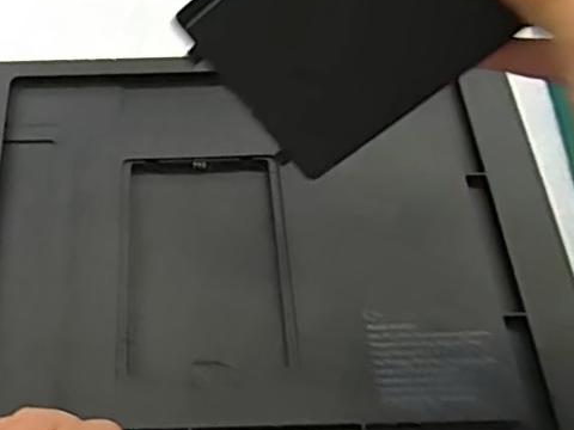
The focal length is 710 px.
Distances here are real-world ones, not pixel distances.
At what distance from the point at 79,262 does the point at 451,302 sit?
0.18 m

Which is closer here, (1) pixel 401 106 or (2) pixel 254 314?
(1) pixel 401 106

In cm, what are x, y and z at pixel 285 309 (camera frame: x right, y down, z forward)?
(-0.2, 4.5, 35.3)

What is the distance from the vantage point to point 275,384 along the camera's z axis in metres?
0.34

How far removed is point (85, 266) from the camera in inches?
13.91

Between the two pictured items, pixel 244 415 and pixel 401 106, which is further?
pixel 244 415

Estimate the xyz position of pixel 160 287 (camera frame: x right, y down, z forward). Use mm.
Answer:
(-63, 35, 352)

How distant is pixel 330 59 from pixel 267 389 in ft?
0.51

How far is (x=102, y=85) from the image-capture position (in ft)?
1.33

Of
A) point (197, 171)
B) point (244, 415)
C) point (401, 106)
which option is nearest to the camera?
point (401, 106)

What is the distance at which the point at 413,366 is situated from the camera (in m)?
0.34

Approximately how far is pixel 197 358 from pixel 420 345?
10.2 centimetres

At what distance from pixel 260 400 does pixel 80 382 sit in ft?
0.27

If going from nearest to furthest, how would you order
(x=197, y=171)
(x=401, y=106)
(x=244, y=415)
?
1. (x=401, y=106)
2. (x=244, y=415)
3. (x=197, y=171)

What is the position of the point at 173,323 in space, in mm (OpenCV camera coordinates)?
(-55, 51, 345)

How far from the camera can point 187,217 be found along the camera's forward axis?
1.214 feet

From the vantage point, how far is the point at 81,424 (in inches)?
11.19

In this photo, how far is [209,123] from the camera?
1.305 feet

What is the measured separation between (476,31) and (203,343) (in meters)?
0.18

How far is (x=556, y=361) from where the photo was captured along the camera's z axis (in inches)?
13.89

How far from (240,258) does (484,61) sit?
157 mm

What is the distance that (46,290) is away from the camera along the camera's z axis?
34.6cm

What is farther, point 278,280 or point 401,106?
point 278,280
